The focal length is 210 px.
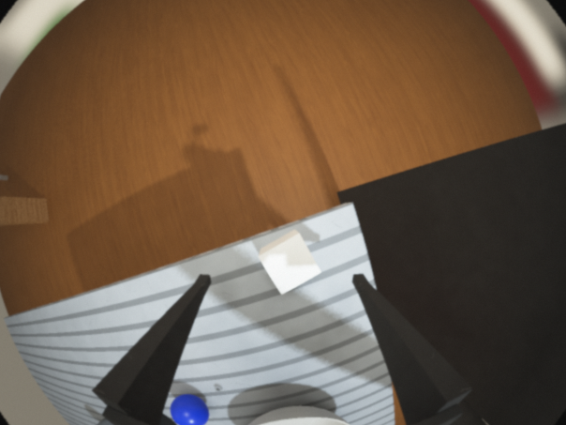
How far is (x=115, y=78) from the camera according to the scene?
41.78 inches

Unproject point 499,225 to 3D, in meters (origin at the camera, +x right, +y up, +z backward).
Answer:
(0.376, -0.019, -0.231)

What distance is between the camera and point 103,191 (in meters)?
1.065

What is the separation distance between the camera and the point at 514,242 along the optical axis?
19.9 cm

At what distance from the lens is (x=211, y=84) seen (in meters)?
1.099

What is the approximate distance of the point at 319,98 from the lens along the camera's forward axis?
1.127m

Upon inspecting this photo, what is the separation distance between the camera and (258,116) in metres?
1.112

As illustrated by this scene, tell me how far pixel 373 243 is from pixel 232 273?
776mm

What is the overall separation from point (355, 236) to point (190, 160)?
1.105 metres

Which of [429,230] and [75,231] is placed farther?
[75,231]

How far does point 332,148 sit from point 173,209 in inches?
37.40

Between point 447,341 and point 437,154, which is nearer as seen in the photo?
point 447,341

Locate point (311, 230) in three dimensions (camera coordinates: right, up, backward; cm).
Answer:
(3.0, -1.8, -21.8)

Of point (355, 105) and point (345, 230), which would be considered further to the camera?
point (355, 105)

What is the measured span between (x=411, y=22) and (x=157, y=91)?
7.433ft

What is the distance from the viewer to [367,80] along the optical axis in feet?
3.747

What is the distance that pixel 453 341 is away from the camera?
0.390 meters
